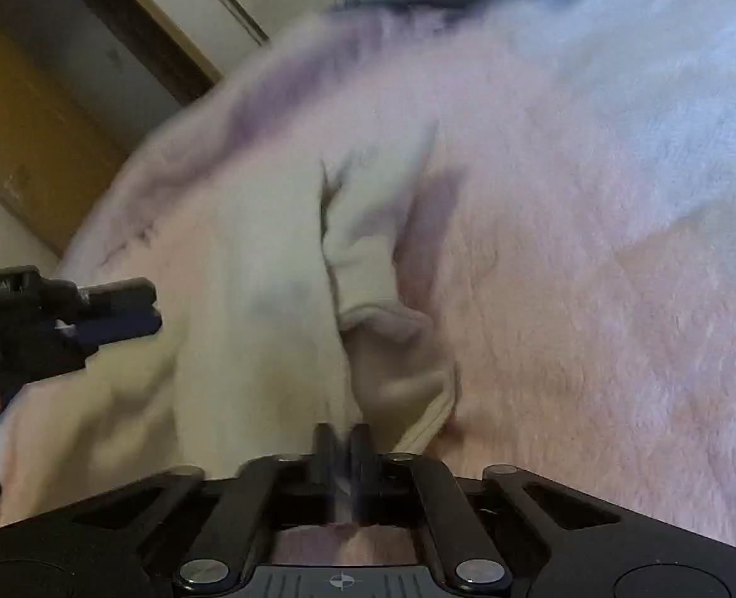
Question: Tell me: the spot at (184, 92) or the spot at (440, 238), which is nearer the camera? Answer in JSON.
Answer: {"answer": "spot at (440, 238)"}

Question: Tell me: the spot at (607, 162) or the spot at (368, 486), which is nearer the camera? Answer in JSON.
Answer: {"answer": "spot at (368, 486)"}

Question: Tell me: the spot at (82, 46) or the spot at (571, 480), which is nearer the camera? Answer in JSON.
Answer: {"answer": "spot at (571, 480)"}

